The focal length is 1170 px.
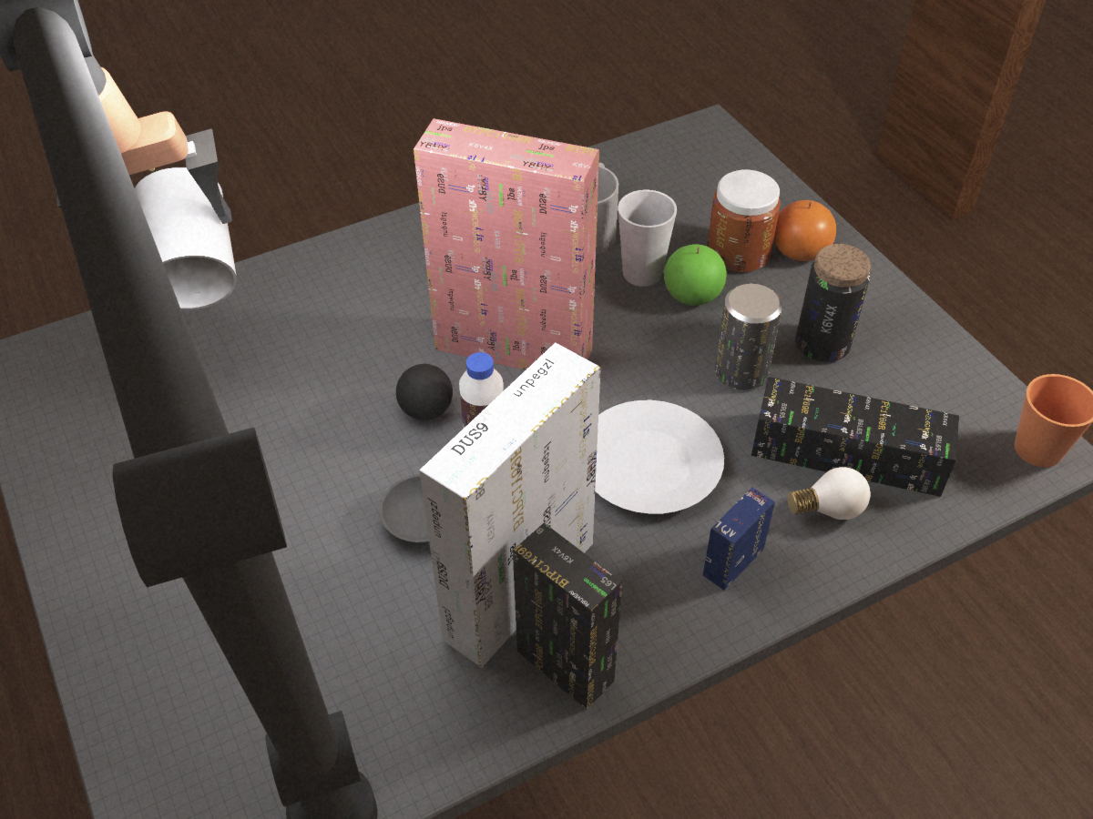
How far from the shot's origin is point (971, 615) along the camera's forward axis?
221.7 centimetres

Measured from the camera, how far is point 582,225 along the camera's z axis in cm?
123.7

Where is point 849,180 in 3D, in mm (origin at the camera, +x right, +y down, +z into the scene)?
(804, -608, 3095)

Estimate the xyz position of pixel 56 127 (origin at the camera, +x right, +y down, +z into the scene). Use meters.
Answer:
(-0.325, -0.187, 0.773)

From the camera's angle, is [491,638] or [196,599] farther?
[491,638]

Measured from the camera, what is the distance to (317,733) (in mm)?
850

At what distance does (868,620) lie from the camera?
221.2 cm

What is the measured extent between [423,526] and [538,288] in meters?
0.298

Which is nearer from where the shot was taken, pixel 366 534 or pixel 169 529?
pixel 169 529

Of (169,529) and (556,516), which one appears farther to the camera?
(556,516)

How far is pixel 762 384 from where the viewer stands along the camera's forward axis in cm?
141.4

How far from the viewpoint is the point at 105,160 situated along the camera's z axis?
741 millimetres

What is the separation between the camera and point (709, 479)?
4.286ft

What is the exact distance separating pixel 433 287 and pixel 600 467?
293 mm

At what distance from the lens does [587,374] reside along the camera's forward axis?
1.048m

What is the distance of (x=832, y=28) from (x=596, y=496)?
8.993 ft

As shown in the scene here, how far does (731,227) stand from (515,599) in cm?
63.0

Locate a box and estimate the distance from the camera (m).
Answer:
(510, 494), 1.024 m
